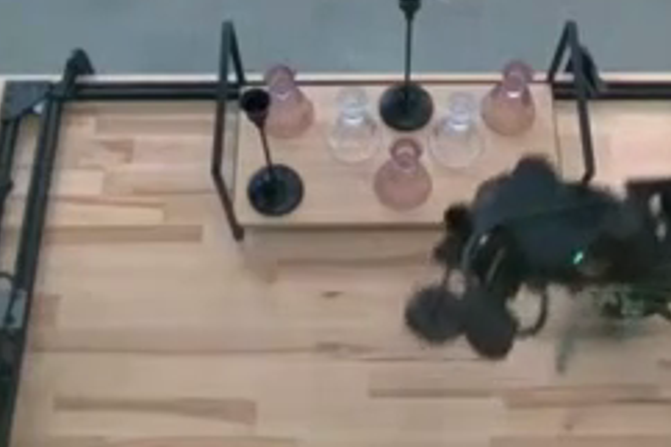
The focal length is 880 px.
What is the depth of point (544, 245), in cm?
64.6
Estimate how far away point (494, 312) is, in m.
0.730
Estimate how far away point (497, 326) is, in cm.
73.2
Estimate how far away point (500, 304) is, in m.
0.736
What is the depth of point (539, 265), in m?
0.735
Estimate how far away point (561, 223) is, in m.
0.642
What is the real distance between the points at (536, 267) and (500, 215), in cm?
6.2
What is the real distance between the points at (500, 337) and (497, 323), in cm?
1.3
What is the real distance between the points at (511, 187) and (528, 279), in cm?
8.4
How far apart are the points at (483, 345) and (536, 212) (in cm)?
13.9
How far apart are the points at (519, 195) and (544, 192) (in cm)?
6.8
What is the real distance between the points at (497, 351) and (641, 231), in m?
0.160
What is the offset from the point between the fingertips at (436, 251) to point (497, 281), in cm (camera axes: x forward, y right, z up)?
-7.5, 4.6, -2.3
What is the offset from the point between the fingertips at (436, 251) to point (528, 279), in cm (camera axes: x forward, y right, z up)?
-8.5, 7.0, -2.0
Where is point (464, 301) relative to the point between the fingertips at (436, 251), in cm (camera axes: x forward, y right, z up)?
-10.6, 1.3, -3.7
